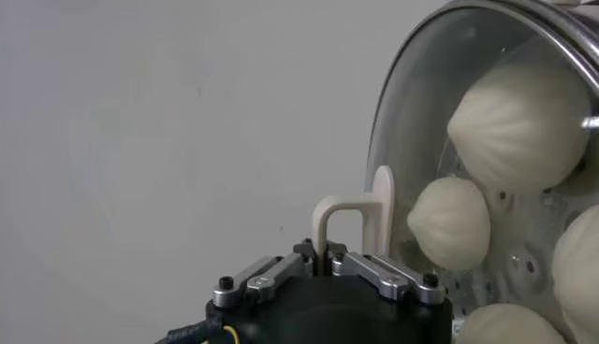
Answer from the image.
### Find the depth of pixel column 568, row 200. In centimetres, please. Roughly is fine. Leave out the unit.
17

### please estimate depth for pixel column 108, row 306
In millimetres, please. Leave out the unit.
546

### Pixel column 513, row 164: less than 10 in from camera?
yes

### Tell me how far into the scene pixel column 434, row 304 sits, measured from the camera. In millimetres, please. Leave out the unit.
151

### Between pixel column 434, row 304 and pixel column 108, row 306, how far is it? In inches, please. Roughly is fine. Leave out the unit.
24

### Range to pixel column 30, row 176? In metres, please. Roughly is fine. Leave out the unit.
0.53

